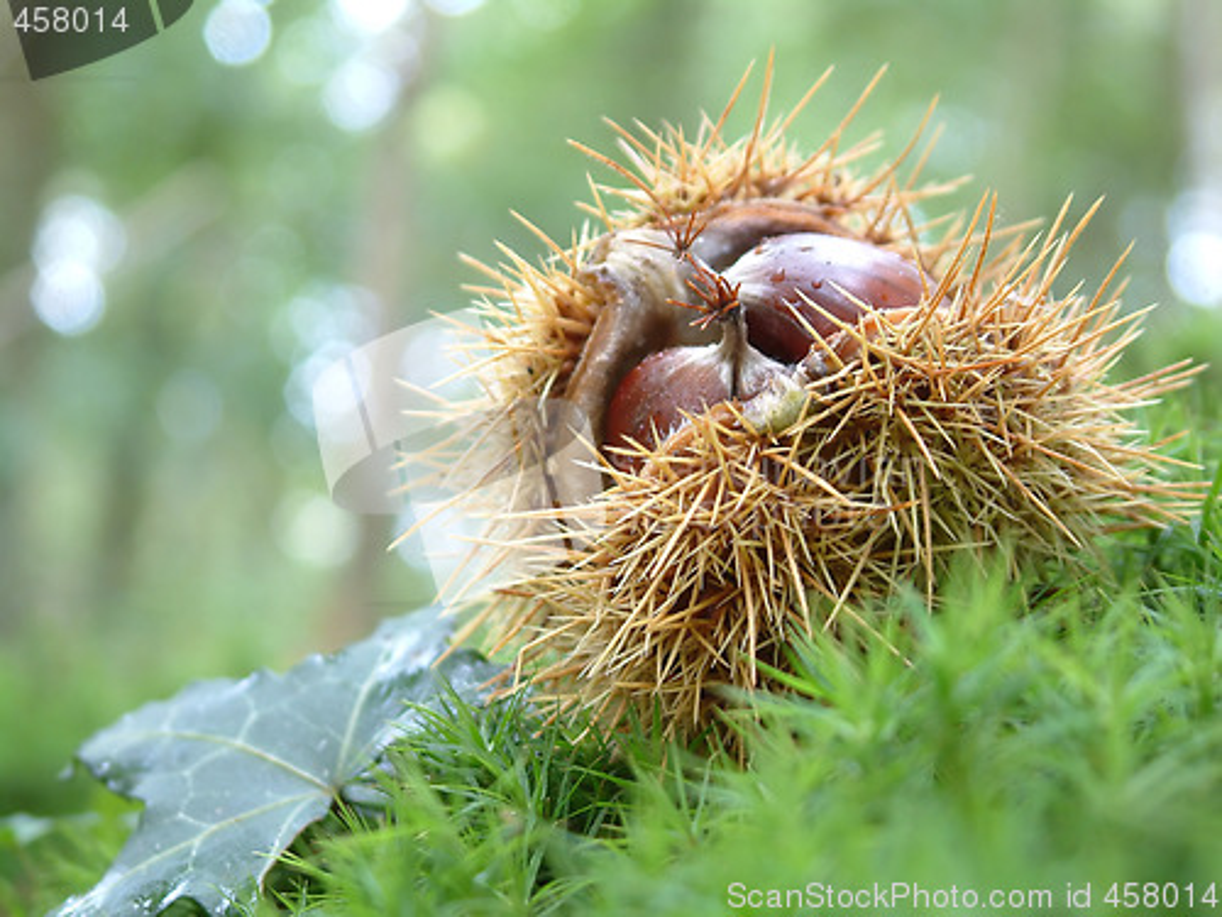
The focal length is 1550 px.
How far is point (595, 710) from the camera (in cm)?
16.7
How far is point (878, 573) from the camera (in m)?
0.156
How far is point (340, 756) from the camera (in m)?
0.187
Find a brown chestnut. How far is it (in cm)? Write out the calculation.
Location: (817, 287)
Edges: (741, 301), (920, 270)
Size in the image = √((920 - 741)² + (301 - 270)²) = 182 px
Real size ≈ 2.0 cm
Distance = focal length × real size / size in the image = 1550 × 2.0 / 182 = 17.0 cm
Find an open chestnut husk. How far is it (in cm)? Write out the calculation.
Location: (795, 416)
Edges: (487, 509), (1137, 319)
Size in the image = √((1137 - 487)² + (509 - 319)²) = 677 px
Real size ≈ 7.2 cm
Distance = focal length × real size / size in the image = 1550 × 7.2 / 677 = 16.5 cm
